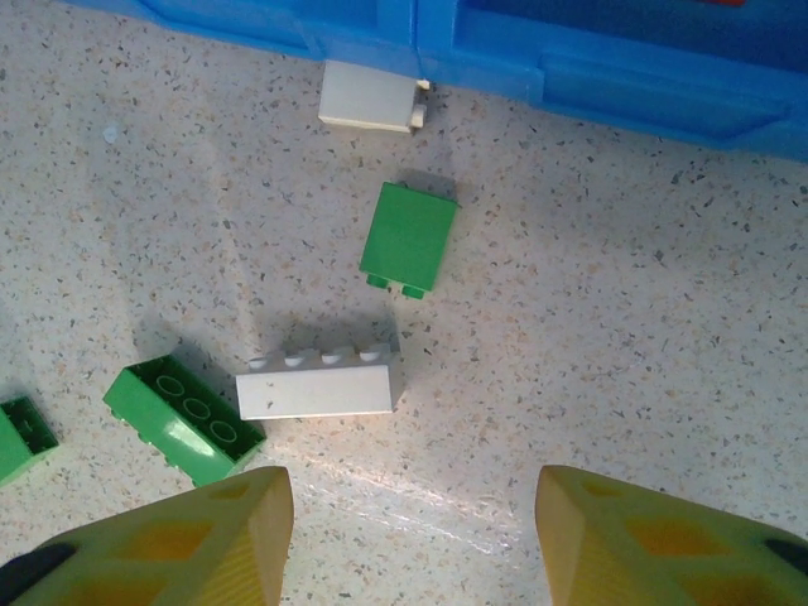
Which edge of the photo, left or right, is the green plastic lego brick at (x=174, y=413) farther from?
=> right
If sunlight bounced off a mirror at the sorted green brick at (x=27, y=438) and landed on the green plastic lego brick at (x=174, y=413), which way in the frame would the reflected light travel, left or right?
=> right
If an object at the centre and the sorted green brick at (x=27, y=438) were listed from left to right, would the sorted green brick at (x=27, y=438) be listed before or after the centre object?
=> before
